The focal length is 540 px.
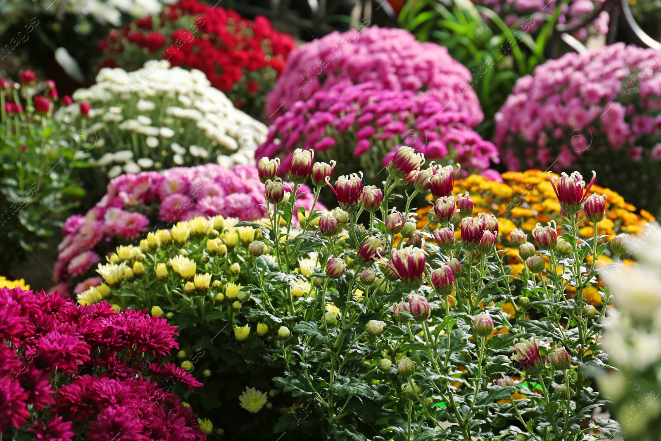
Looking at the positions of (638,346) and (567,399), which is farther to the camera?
(567,399)

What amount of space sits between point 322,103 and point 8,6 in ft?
10.4

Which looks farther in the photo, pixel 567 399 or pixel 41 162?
pixel 41 162

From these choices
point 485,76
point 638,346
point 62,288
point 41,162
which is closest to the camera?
point 638,346

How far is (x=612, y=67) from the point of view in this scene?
13.4 feet

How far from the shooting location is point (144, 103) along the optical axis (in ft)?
13.1

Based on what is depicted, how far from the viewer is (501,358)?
1412mm

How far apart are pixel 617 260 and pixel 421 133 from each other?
7.41 ft

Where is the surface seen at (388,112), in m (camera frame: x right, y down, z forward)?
(0.40, -0.74, 3.70)

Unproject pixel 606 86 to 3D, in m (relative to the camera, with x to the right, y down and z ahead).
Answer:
(2.05, -1.00, 4.02)

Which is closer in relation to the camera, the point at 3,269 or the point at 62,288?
the point at 62,288

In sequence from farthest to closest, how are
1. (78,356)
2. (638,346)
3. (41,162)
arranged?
(41,162)
(78,356)
(638,346)

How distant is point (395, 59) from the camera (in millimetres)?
4512

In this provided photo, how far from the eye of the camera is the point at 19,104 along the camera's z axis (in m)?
3.46

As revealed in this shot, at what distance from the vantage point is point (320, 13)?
26.3 feet

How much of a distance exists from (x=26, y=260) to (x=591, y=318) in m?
3.32

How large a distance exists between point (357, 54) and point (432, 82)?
71 cm

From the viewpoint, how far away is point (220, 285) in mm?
1815

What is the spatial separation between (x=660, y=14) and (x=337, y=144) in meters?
6.66

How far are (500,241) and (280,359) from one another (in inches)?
50.1

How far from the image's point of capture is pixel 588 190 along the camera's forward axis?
1.37 metres

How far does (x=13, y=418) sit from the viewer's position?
3.37ft

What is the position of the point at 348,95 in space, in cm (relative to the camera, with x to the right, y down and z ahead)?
(13, -90, 387)
